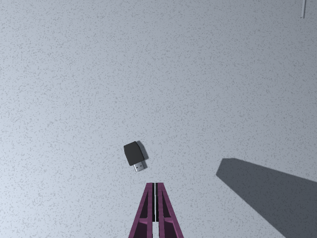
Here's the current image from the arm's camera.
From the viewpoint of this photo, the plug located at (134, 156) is 20.2 centimeters away.
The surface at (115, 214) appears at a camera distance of 19.5 centimeters.
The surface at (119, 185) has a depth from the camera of 20.1 centimeters.
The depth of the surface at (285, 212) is 20.6 centimeters.
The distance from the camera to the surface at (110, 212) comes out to 19.5 centimeters.
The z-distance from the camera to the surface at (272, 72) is 23.8 centimeters.
